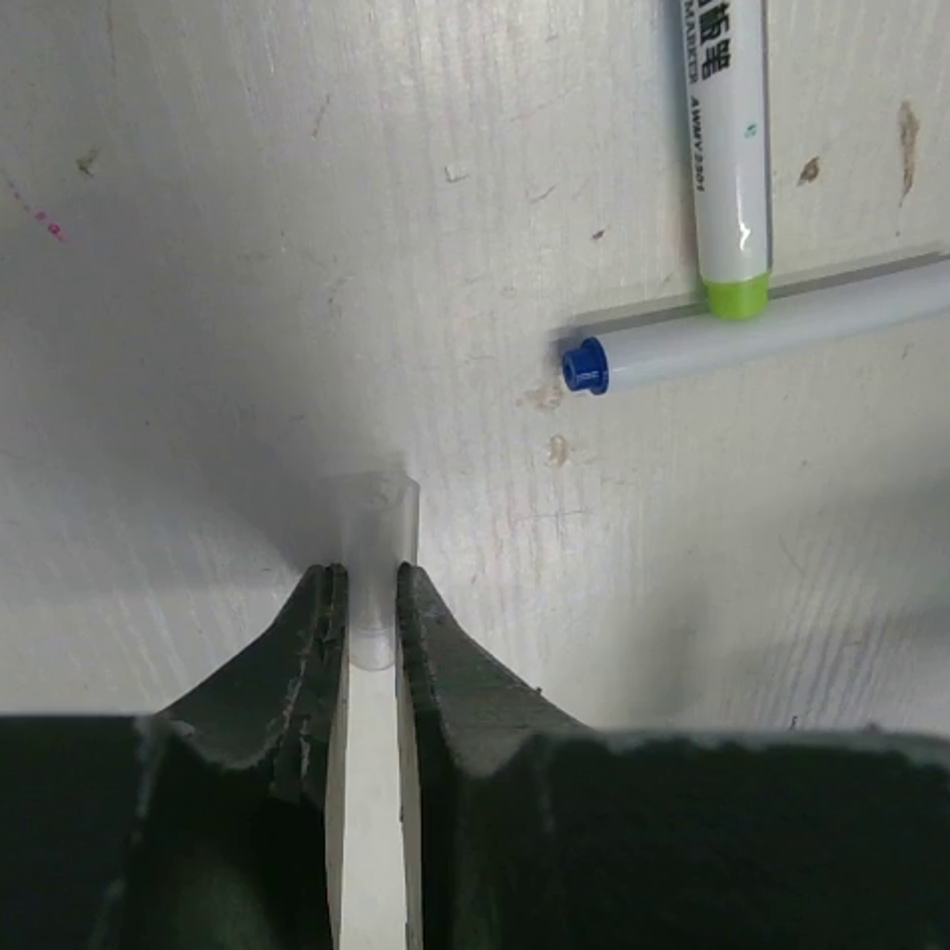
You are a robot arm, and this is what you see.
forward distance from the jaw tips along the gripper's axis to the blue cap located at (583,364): 0.7in
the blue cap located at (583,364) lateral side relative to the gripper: right
